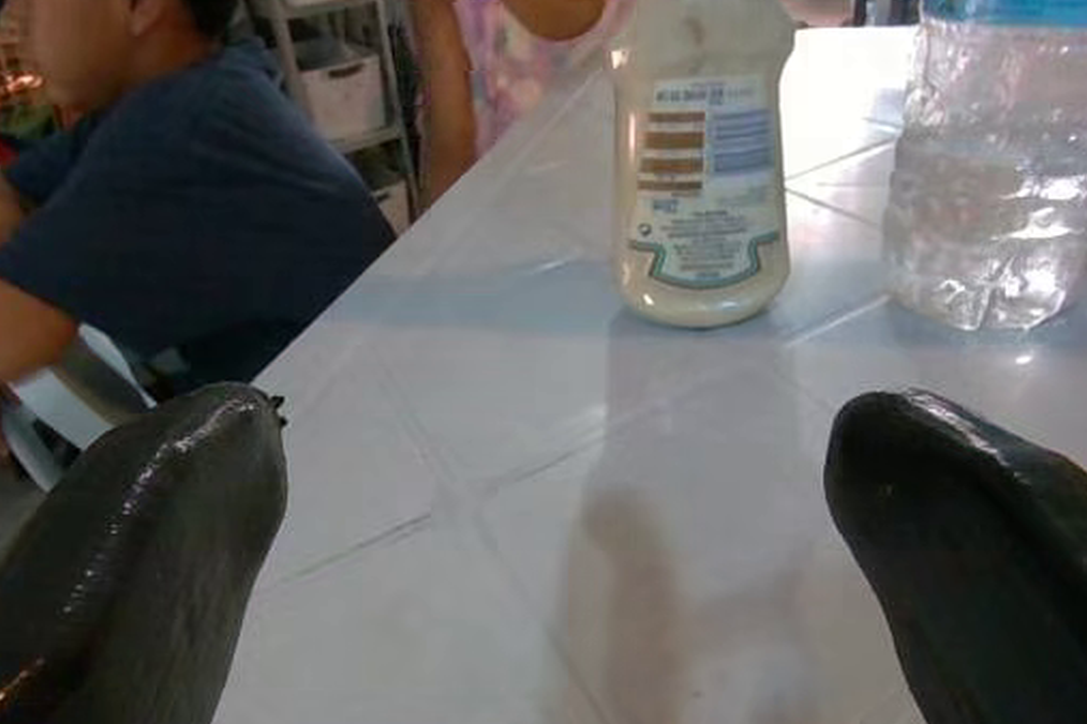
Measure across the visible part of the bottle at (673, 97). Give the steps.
Physical span ≈ 4.9 cm
Opposite edges: (616, 97), (777, 97)
Span in pixels = 777 − 616 = 161 px
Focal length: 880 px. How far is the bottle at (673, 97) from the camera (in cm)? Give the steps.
Distance = focal length × physical span ÷ span in pixels = 880 × 4.9 ÷ 161 = 26.8 cm
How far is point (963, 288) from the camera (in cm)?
27.7
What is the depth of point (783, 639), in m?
0.19
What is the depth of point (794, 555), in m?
0.21
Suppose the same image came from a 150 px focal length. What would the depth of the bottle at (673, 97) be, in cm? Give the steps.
Distance = focal length × physical span ÷ span in pixels = 150 × 4.9 ÷ 161 = 4.6 cm
